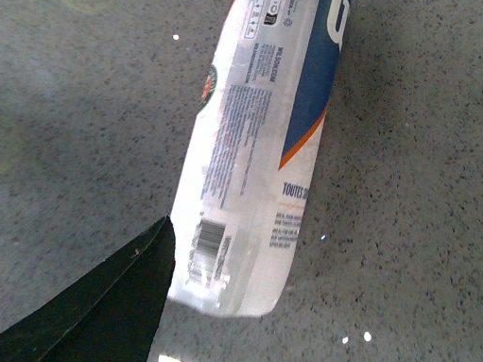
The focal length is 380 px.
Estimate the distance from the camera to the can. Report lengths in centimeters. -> 19.4 cm
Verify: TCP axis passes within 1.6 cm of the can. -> no
